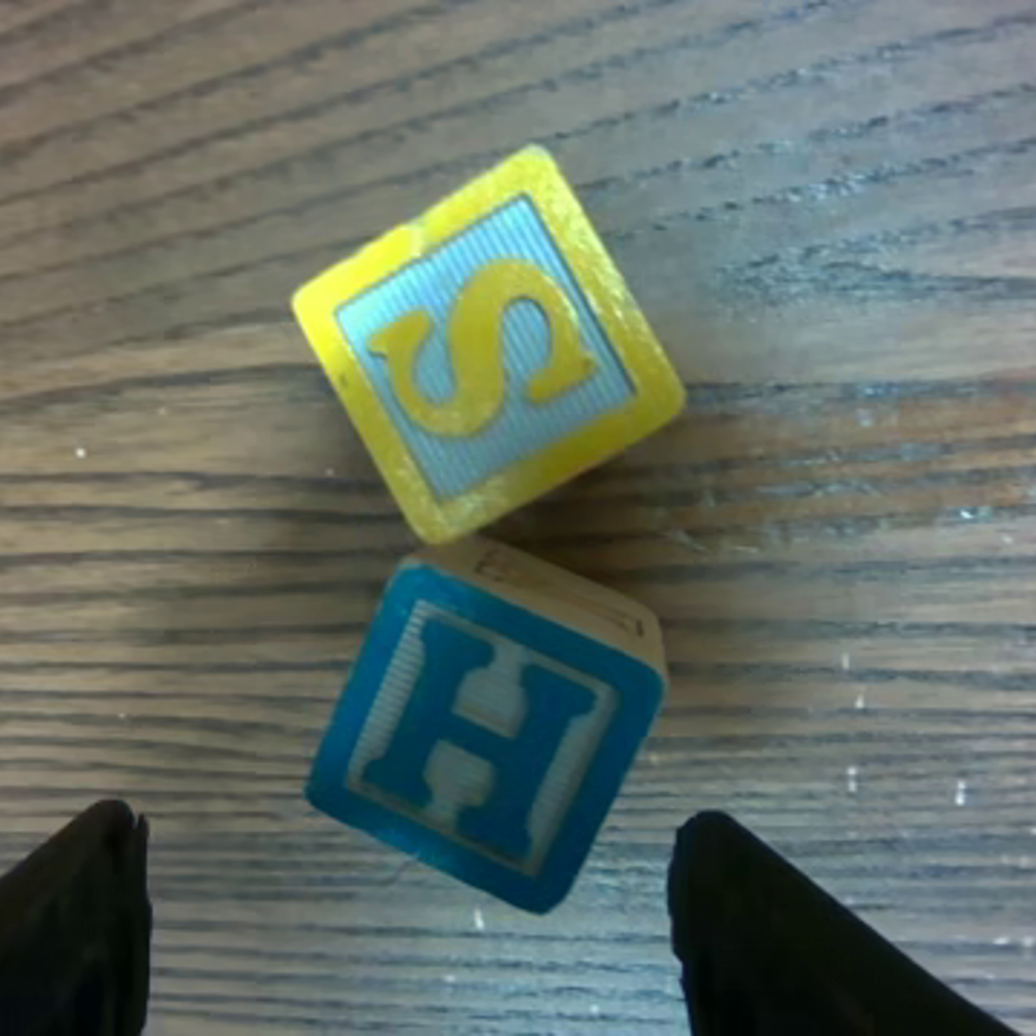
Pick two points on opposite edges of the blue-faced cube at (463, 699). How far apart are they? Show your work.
Physical size ≈ 3.0 cm
Endpoints: (363, 650), (622, 776)
Size in pixels = √((622 - 363)² + (776 - 650)²) = 288 px
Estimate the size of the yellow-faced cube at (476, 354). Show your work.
Physical size ≈ 3.0 cm
Endpoints: (356, 423), (616, 275)
Size in pixels = √((616 - 356)² + (423 - 275)²) = 299 px
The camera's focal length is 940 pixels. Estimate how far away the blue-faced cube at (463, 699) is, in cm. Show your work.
Depth = focal length × physical size / size in pixels = 940 × 3.0 / 288 = 9.8 cm
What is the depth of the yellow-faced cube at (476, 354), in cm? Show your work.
Depth = focal length × physical size / size in pixels = 940 × 3.0 / 299 = 9.4 cm
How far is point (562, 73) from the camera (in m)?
0.118
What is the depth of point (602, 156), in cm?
11.8
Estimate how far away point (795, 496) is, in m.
0.117
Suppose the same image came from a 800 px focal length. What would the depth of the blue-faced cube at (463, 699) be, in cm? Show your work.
Depth = focal length × physical size / size in pixels = 800 × 3.0 / 288 = 8.3 cm
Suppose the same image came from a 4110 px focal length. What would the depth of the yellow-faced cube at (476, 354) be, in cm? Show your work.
Depth = focal length × physical size / size in pixels = 4110 × 3.0 / 299 = 41.2 cm
